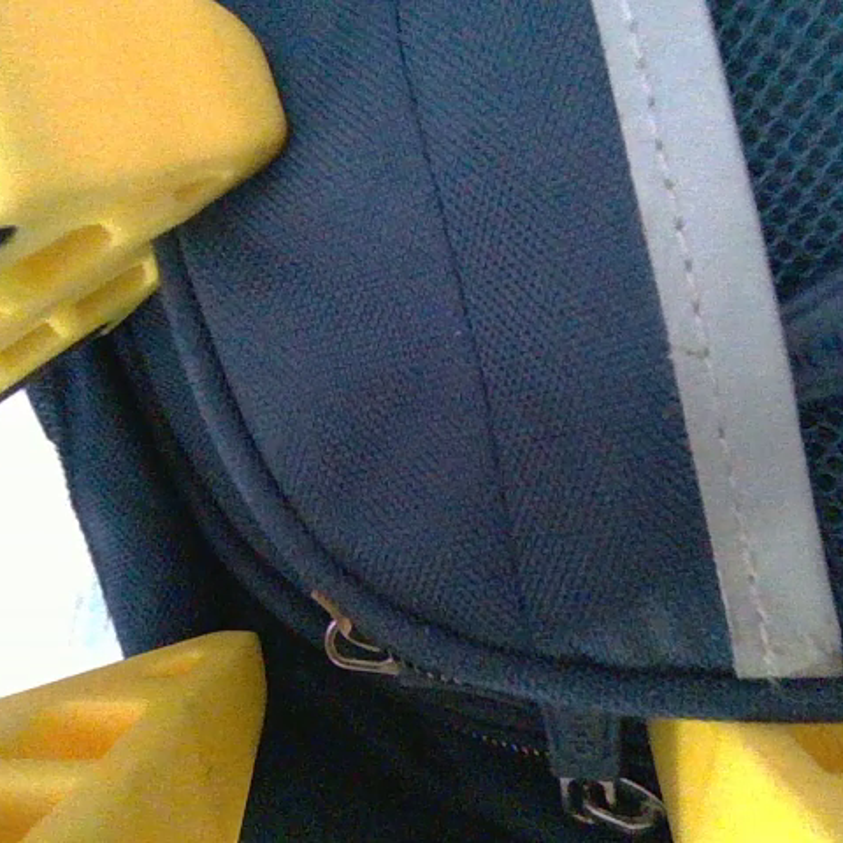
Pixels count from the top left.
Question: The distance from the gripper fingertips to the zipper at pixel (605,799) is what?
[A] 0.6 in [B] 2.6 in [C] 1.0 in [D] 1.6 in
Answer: C

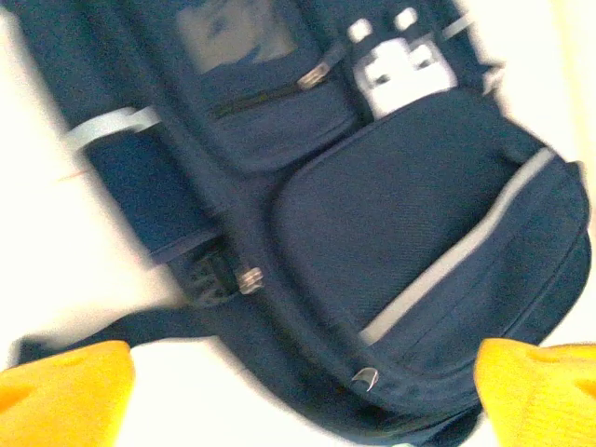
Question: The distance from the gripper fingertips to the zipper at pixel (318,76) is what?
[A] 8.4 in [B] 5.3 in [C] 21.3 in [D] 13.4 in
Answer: A

